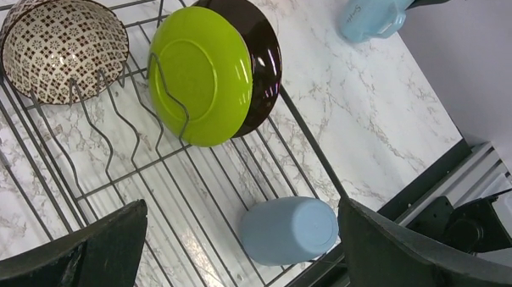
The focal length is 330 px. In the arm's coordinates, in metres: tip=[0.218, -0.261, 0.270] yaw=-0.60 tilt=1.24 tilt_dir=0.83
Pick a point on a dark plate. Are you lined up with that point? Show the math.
Dark plate: pixel (237, 10)
Where the gripper would land if it went straight down: (158, 252)
Error right in the picture ≈ 0.039 m
Error up in the picture ≈ 0.229 m
Picture right, in the arm's axes = (cos(yaw), sin(yaw)) = (cos(-0.60), sin(-0.60)) = (0.825, -0.565)
Picture up, in the arm's axes = (-sin(yaw), cos(yaw)) = (0.565, 0.825)
Move = error right · picture right + error up · picture up = 0.039 · (0.825, -0.565) + 0.229 · (0.565, 0.825) = (0.162, 0.167) m
Target = tip + move = (0.218, -0.261) + (0.162, 0.167) = (0.380, -0.094) m
Distance to move = √(0.162² + 0.167²) = 0.233 m
Lined up (within 0.02 m)? 0.233 ≥ 0.02, so no
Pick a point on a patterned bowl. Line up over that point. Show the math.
Patterned bowl: pixel (60, 37)
Where the gripper would land if it went straight down: (158, 252)
Error right in the picture ≈ -0.129 m
Error up in the picture ≈ 0.210 m
Picture right, in the arm's axes = (cos(yaw), sin(yaw)) = (cos(-0.60), sin(-0.60)) = (0.825, -0.565)
Picture up, in the arm's axes = (-sin(yaw), cos(yaw)) = (0.565, 0.825)
Move = error right · picture right + error up · picture up = -0.129 · (0.825, -0.565) + 0.210 · (0.565, 0.825) = (0.012, 0.246) m
Target = tip + move = (0.218, -0.261) + (0.012, 0.246) = (0.230, -0.015) m
Distance to move = √(0.012² + 0.246²) = 0.246 m
Already lined up (within 0.02 m)? 0.246 ≥ 0.02, so no
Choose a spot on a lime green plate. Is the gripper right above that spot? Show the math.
Lime green plate: pixel (202, 52)
Where the gripper would land if it went straight down: (158, 252)
Error right in the picture ≈ 0.009 m
Error up in the picture ≈ 0.185 m
Picture right, in the arm's axes = (cos(yaw), sin(yaw)) = (cos(-0.60), sin(-0.60)) = (0.825, -0.565)
Picture up, in the arm's axes = (-sin(yaw), cos(yaw)) = (0.565, 0.825)
Move = error right · picture right + error up · picture up = 0.009 · (0.825, -0.565) + 0.185 · (0.565, 0.825) = (0.112, 0.148) m
Target = tip + move = (0.218, -0.261) + (0.112, 0.148) = (0.330, -0.113) m
Distance to move = √(0.112² + 0.148²) = 0.186 m
Lined up (within 0.02 m)? 0.186 ≥ 0.02, so no
